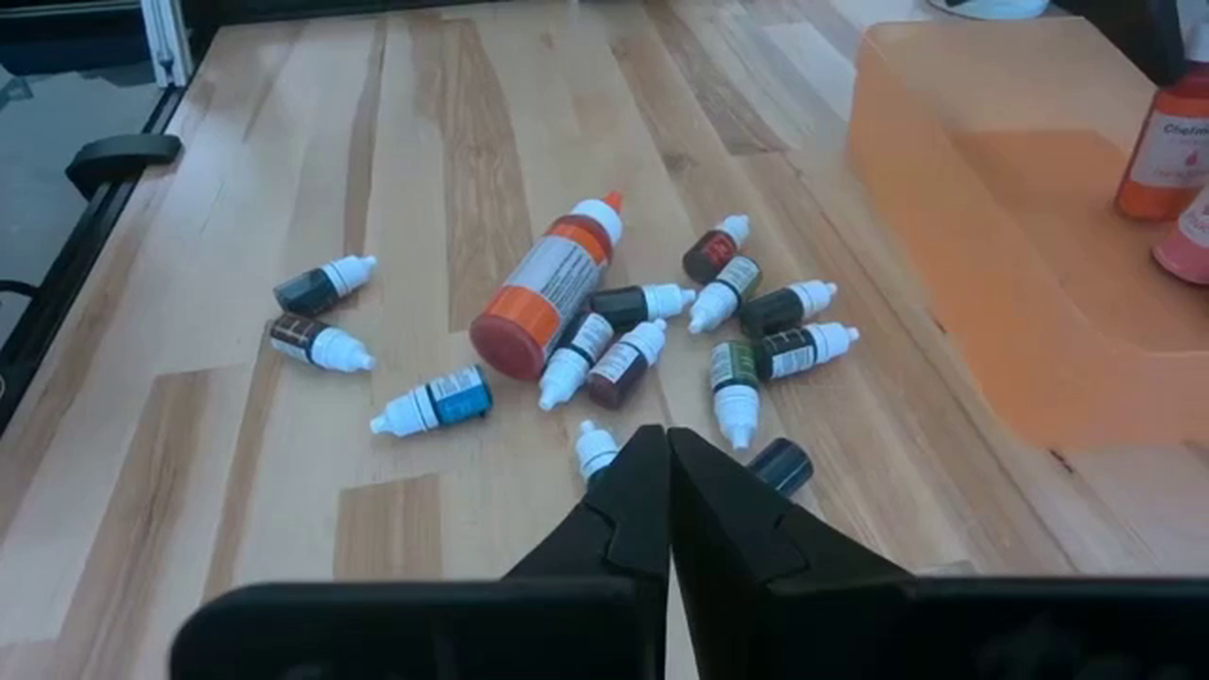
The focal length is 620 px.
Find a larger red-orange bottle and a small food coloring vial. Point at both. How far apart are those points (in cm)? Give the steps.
Larger red-orange bottle: pixel (535, 305), depth ≈ 25.6 cm
Small food coloring vial: pixel (305, 339), depth ≈ 26.3 cm
Gap in the image plane ≈ 10.1 cm
Depth gap = 26.3 − 25.6 = 0.7 cm
Straight-line distance = √(gap in the image plane² + depth gap²) = √(10.1² + 0.7²) = 10.1 cm
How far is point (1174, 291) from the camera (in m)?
0.30
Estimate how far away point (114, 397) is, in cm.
26.5
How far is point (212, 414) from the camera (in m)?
0.26
